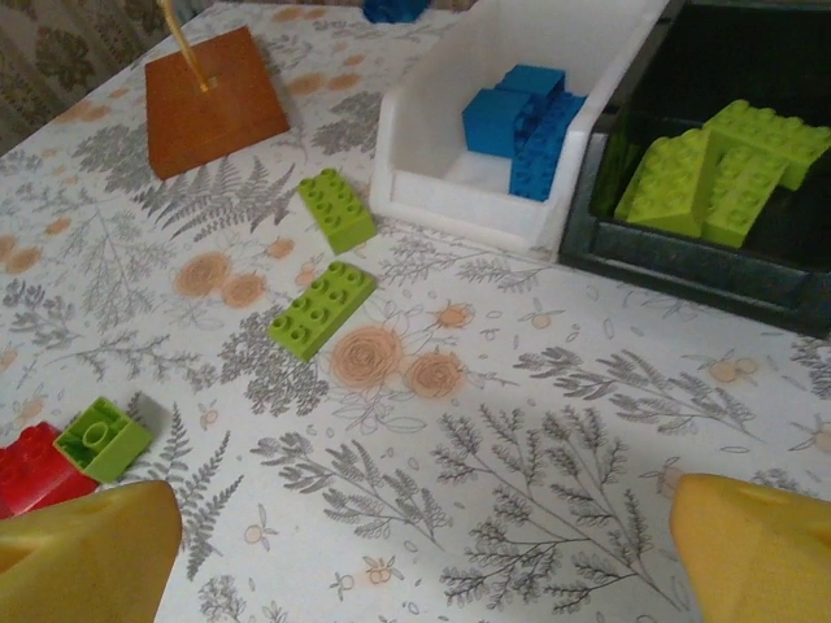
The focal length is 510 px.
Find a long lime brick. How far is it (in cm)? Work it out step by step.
Position in the image: (748, 174)
Opposite edges: (715, 184), (762, 208)
Apparent size = √((762 − 715)² + (208 − 184)²) = 53 px
Physical size ≈ 2.6 cm
Distance = focal length × physical size ÷ apparent size = 510 × 2.6 ÷ 53 = 25.0 cm
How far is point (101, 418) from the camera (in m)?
0.27
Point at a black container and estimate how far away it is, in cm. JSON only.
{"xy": [710, 55], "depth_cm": 30.5}
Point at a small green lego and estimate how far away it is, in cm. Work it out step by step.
Position in the image: (304, 327)
Opposite edges: (285, 347), (359, 269)
Apparent size = √((359 − 285)² + (347 − 269)²) = 108 px
Physical size ≈ 6.3 cm
Distance = focal length × physical size ÷ apparent size = 510 × 6.3 ÷ 108 = 29.8 cm
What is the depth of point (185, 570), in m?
0.23
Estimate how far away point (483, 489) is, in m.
0.23
